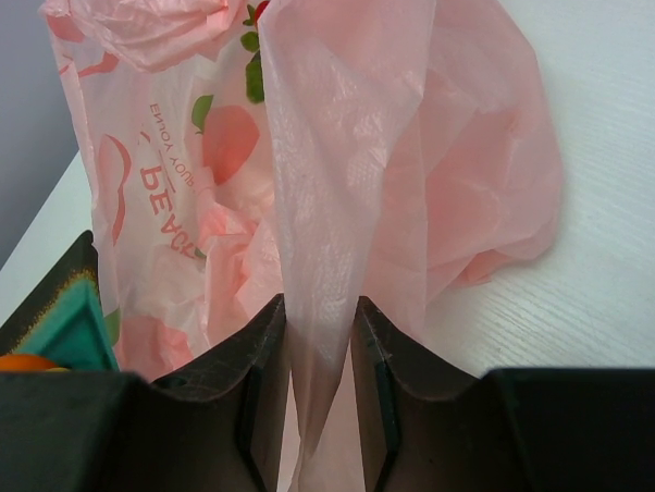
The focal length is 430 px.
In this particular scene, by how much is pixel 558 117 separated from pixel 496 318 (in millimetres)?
112

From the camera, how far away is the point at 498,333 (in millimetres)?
209

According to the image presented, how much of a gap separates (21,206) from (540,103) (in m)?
0.51

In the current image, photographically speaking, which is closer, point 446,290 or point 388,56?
point 388,56

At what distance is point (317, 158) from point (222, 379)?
9.1cm

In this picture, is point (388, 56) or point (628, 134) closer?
point (388, 56)

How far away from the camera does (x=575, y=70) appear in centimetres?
23.0

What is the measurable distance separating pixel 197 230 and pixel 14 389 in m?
0.25

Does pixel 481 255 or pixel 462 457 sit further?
pixel 481 255

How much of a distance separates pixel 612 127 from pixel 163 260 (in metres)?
0.26

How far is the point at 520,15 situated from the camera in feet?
0.83

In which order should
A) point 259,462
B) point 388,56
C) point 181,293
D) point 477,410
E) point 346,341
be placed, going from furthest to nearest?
point 181,293 > point 388,56 > point 346,341 > point 259,462 > point 477,410

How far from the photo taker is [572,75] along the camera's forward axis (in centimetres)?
23.0

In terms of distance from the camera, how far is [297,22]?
16.0cm

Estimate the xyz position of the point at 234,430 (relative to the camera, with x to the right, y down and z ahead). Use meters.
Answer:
(-0.013, 0.026, 0.060)

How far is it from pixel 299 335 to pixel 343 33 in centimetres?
11.9

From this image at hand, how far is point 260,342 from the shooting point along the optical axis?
3.85 inches

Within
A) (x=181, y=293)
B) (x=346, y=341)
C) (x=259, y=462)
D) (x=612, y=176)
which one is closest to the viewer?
(x=259, y=462)

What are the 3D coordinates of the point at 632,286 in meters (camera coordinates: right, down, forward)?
(0.136, 0.018, 0.191)

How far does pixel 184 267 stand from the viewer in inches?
10.62

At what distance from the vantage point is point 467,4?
25.8 cm

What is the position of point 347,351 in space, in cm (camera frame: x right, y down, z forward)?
(0.6, 3.3, 13.7)

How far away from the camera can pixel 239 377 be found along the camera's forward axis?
74 mm
